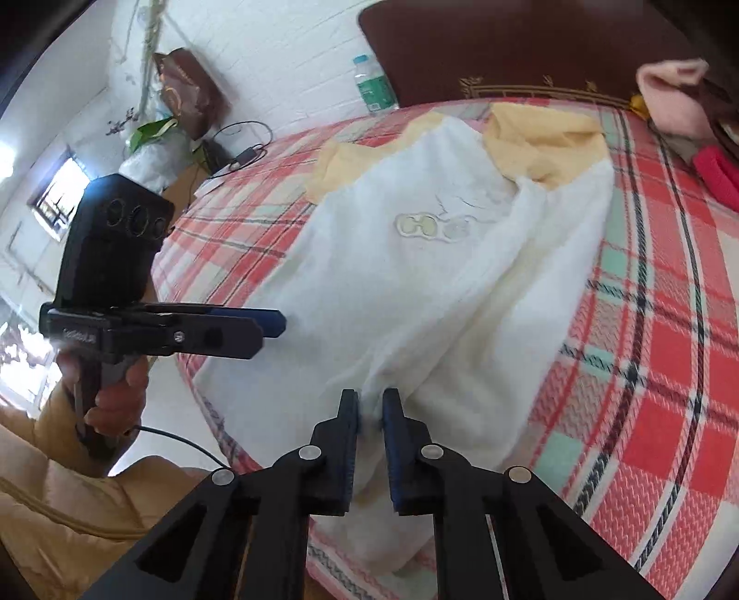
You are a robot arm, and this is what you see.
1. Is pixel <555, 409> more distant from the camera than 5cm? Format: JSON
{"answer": true}
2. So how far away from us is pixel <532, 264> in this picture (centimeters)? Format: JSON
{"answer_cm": 15.0}
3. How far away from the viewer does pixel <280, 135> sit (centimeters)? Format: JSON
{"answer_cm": 81.5}
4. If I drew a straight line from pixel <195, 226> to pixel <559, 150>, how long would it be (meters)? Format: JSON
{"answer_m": 0.776}
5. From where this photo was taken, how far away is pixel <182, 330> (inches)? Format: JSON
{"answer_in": 5.0}
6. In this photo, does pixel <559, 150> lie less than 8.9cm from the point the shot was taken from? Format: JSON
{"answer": false}
